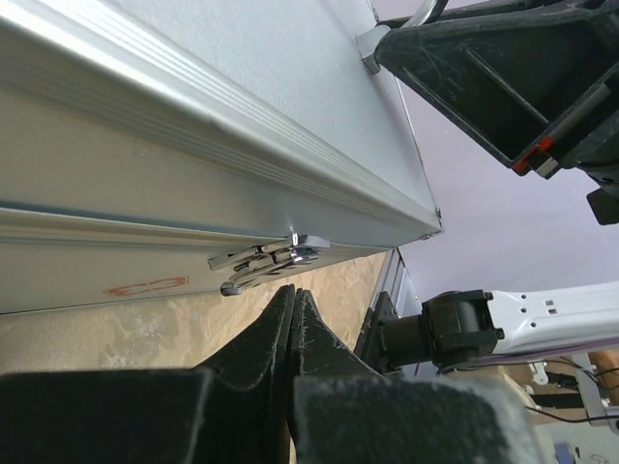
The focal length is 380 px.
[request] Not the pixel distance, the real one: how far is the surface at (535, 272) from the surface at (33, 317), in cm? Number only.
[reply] 78.6
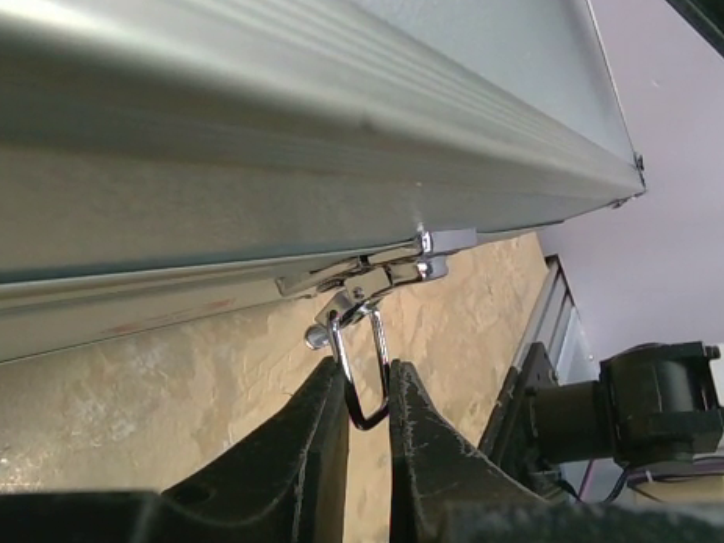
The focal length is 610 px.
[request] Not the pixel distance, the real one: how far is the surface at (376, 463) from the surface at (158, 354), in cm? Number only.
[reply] 14.5
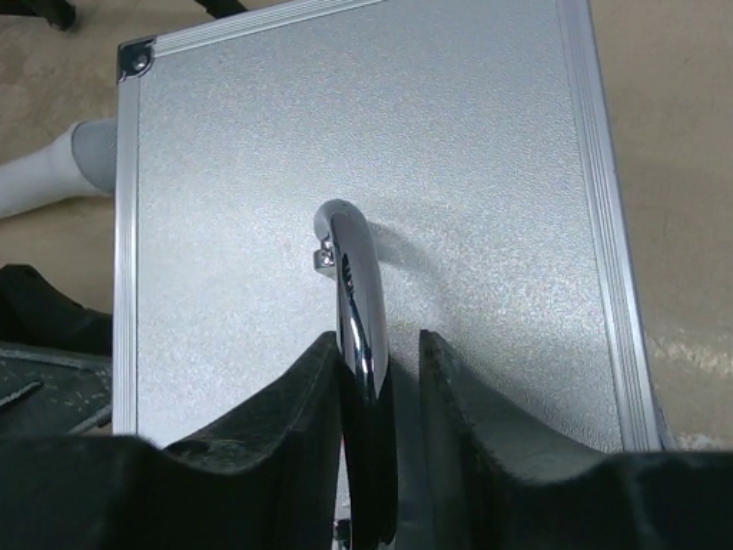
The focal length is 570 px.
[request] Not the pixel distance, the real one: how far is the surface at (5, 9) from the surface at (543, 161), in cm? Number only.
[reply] 41.1
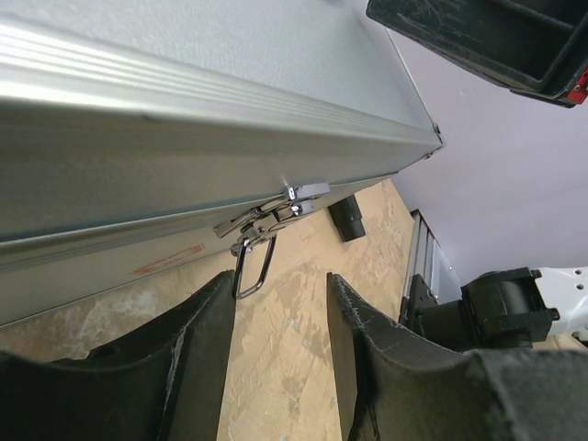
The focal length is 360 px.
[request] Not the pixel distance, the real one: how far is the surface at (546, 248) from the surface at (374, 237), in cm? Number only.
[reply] 39.8
